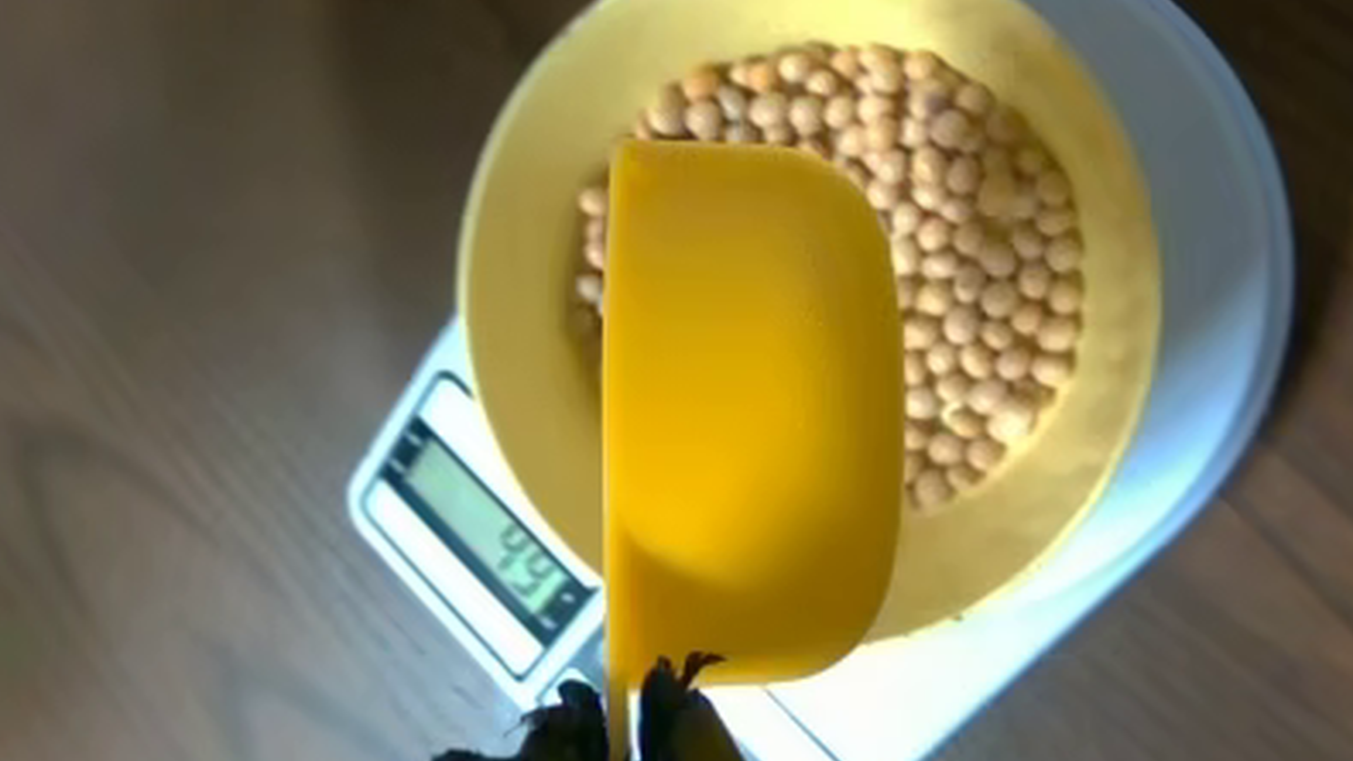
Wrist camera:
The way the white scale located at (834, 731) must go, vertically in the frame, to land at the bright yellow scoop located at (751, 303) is up.
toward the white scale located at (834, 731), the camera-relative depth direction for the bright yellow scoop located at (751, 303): farther
